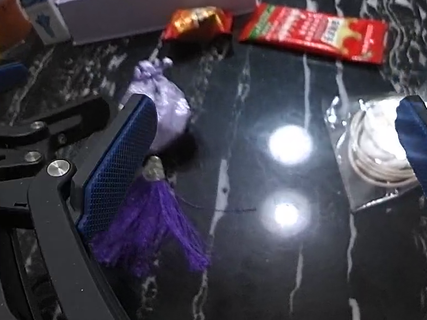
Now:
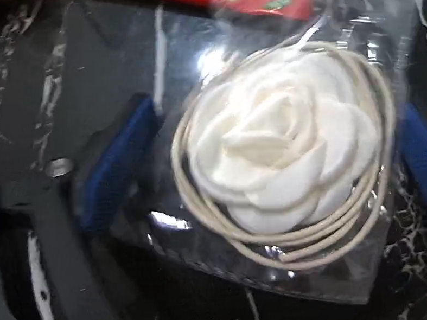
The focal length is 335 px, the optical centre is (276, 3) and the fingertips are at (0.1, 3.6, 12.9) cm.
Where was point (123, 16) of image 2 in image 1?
[284, 57]
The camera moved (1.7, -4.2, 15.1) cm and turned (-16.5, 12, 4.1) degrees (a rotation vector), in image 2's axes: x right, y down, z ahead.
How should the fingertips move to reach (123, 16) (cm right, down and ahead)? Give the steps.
Match in image 1: (284, 57)
Lens distortion: too large to triangulate
Depth by eye ≈ 14.6 cm
Right of the camera ≈ -7.2 cm
Down from the camera ≈ 0.6 cm
Offset = (right, down, depth) - fingertips = (-7.2, 0.6, 14.6) - (0.1, 3.6, 12.9) = (-7.3, -3.0, 1.7) cm
Is that point where the fingertips would close? no
